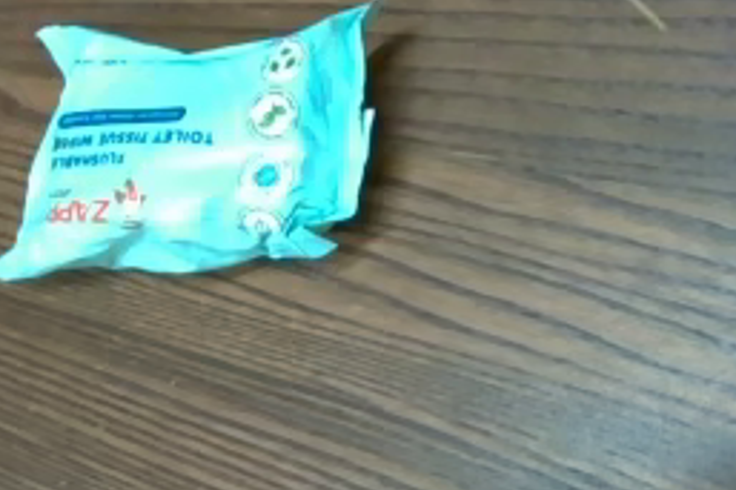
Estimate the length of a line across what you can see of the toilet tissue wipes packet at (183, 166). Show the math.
Physical size ≈ 6.4 cm
Endpoints: (175, 51), (192, 271)
Size in the image = sqrt((192 - 175)^2 + (271 - 51)^2) = 221 px
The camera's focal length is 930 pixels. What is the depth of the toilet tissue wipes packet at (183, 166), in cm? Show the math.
Distance = focal length * physical size / size in the image = 930 * 6.4 / 221 = 26.9 cm
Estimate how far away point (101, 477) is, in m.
0.286
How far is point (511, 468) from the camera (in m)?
0.241
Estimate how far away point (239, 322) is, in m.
0.275
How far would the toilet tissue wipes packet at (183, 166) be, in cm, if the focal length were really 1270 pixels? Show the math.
Distance = focal length * physical size / size in the image = 1270 * 6.4 / 221 = 36.8 cm
